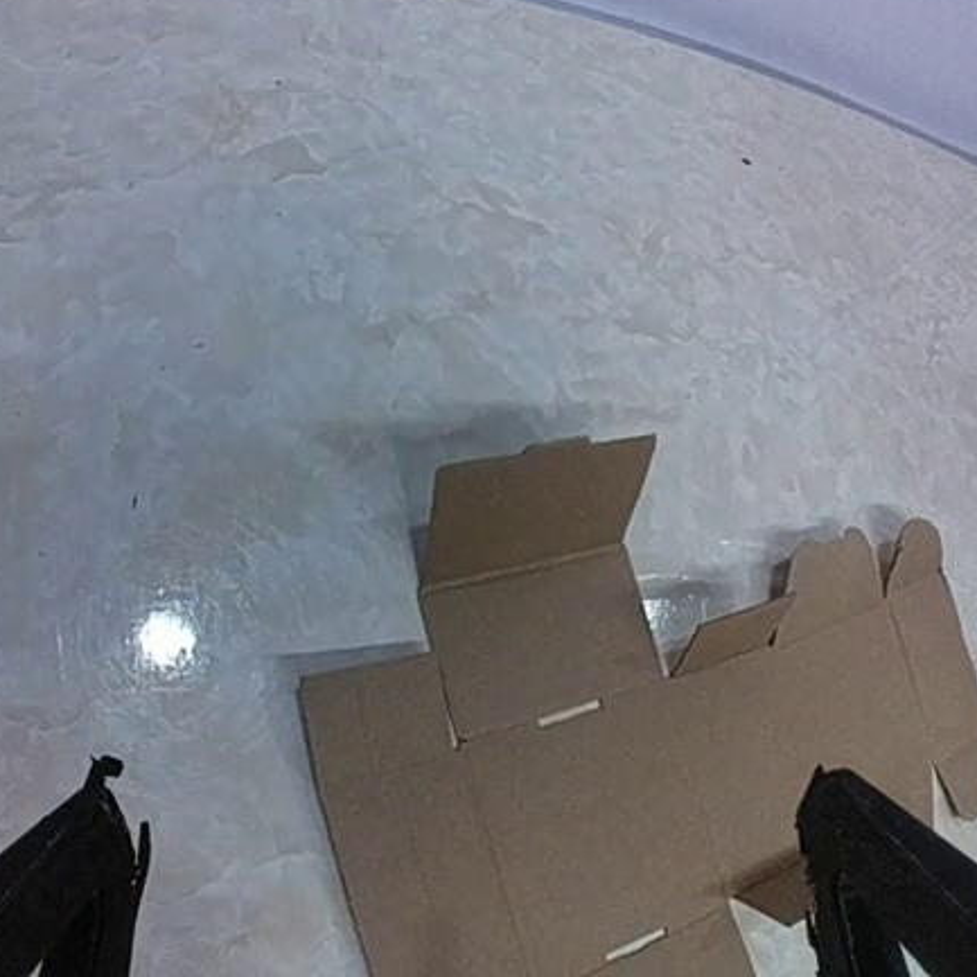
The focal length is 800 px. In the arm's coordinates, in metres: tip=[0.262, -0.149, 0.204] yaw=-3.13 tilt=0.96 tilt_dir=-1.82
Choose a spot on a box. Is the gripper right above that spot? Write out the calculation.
Box: pixel (551, 808)
Where the gripper would land: (272, 809)
Offset right in the image ~ 0.109 m
Offset up in the image ~ 0.001 m
Image right, in the arm's axes = (cos(yaw), sin(yaw)) = (cos(-3.13), sin(-3.13)) = (-1.000, -0.012)
Image up, in the arm's axes = (-sin(yaw), cos(yaw)) = (0.012, -1.000)
Move = offset right * image right + offset up * image up = 0.109 * (-1.000, -0.012) + 0.001 * (0.012, -1.000) = (-0.109, -0.002) m
New position = tip + move = (0.262, -0.149) + (-0.109, -0.002) = (0.153, -0.151) m
Distance to move = sqrt((-0.109)**2 + (-0.002)**2) = 0.109 m
Lined up (within 0.02 m)? 0.109 >= 0.02, so no
